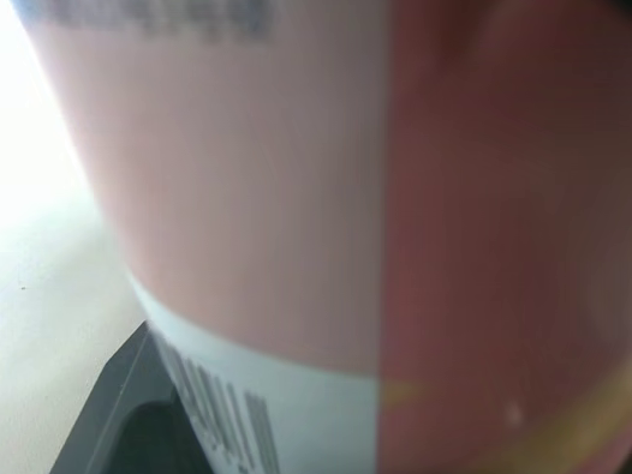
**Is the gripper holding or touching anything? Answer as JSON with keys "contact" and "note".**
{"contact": "unclear", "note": "a red and pale container is very close to the camera, but no grip on it is plainly visible"}

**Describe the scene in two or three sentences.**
A blurry, very close view of a rounded container with a pale pinkish section and a red section fills most of the frame. A white strip with a barcode runs along its lower part. Behind it are a plain off-white surface and a dark, angular object at the lower left.

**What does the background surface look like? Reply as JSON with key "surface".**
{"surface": "plain, off-white"}

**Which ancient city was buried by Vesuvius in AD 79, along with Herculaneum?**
Pompeii

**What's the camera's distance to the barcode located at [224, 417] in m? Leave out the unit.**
0.063

